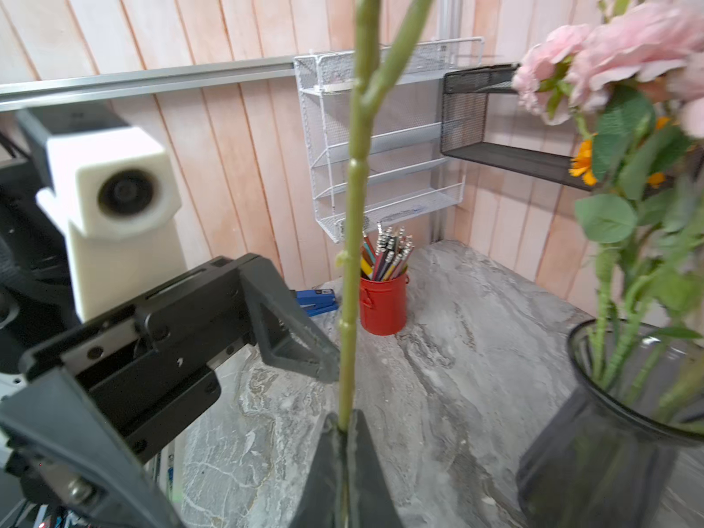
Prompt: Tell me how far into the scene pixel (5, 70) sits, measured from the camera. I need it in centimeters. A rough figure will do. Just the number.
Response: 40

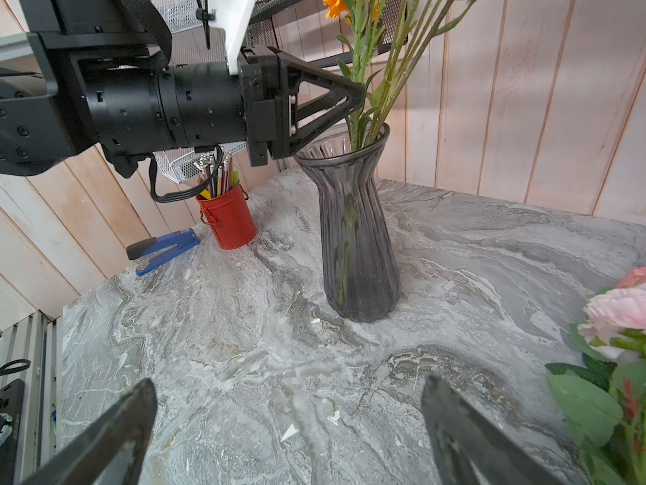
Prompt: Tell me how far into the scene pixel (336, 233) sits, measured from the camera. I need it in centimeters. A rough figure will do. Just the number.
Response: 30

